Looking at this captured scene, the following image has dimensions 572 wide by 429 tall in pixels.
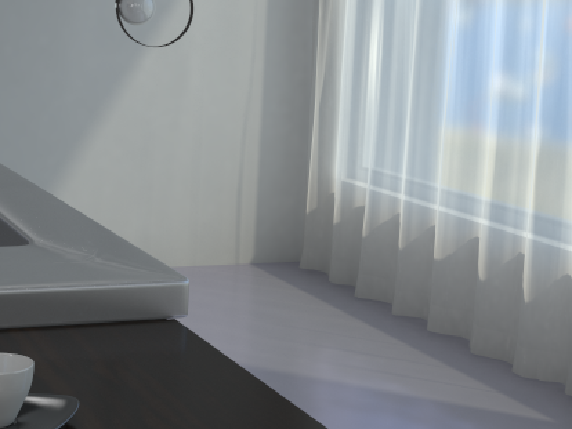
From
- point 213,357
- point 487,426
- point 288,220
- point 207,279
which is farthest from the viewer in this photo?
point 288,220

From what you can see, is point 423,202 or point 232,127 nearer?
point 423,202

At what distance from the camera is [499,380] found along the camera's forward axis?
179 inches

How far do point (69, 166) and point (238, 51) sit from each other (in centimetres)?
103

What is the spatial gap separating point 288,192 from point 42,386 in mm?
5126

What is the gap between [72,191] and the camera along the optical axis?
6.04 metres

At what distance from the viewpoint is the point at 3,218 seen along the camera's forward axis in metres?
2.17

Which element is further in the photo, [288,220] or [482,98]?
[288,220]

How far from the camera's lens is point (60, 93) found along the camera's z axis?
234 inches

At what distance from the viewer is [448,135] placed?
16.5ft

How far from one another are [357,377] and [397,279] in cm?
98

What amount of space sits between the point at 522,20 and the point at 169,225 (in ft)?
7.81

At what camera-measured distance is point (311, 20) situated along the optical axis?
252 inches

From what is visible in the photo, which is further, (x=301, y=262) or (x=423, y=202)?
(x=301, y=262)

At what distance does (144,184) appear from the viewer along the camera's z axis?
20.3 feet

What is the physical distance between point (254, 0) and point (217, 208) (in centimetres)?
109

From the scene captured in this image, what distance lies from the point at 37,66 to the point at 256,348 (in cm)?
191

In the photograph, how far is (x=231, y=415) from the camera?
4.37 feet

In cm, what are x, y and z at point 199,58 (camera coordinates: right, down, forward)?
(-43, -79, 619)

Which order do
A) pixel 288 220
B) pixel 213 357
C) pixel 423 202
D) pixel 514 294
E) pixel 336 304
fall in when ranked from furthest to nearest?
pixel 288 220, pixel 336 304, pixel 423 202, pixel 514 294, pixel 213 357

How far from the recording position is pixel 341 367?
4.63 m

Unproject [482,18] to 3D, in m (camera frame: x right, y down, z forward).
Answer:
(0.79, -0.79, 4.87)

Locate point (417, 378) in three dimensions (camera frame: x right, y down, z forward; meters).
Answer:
(0.49, 0.60, 4.52)
